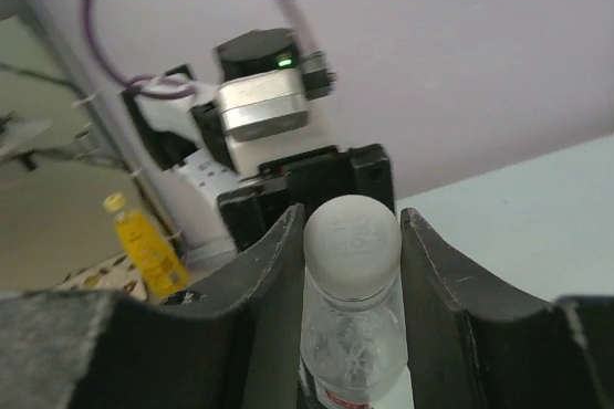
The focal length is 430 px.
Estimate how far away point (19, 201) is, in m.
0.83
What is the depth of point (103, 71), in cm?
73.5
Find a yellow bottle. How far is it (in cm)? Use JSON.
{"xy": [151, 254], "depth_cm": 78.8}
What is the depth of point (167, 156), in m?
0.56
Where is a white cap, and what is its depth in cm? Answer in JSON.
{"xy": [352, 232], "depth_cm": 14.2}
